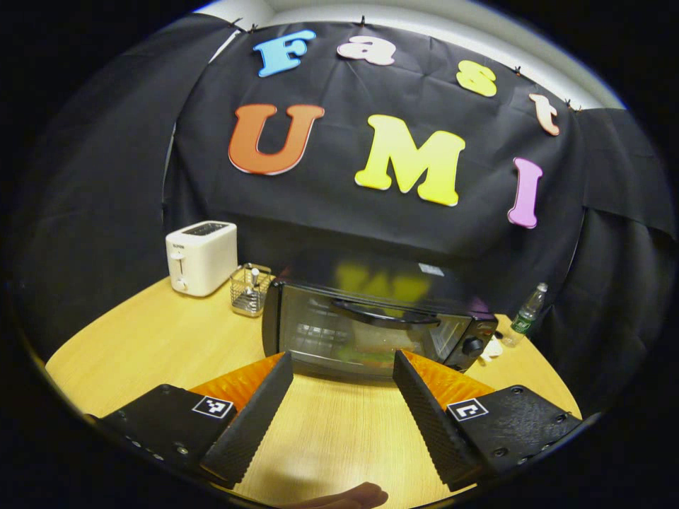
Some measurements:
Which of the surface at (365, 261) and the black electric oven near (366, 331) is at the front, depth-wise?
the black electric oven near (366, 331)
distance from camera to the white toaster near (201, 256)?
41.9 centimeters
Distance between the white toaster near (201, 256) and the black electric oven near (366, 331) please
37.6 centimeters
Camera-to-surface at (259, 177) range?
61.4 centimeters
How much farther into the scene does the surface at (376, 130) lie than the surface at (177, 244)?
17.6 centimeters
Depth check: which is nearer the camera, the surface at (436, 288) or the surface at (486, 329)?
the surface at (486, 329)
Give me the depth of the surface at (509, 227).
59.4 centimeters
